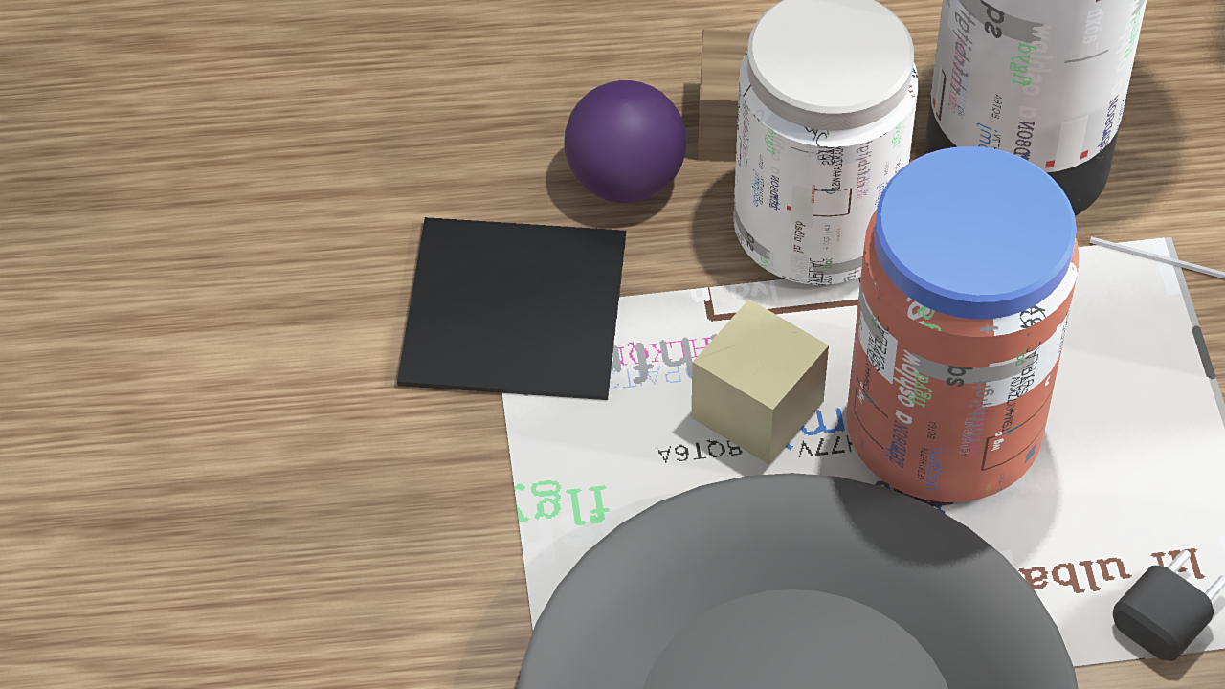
measured depth of the tile at [514, 308] (m) = 1.2
the surface at [827, 210] observed depth (m) = 1.2
distance from camera to the ball at [625, 141] (m) = 1.2
the cube at [759, 381] depth (m) = 1.2
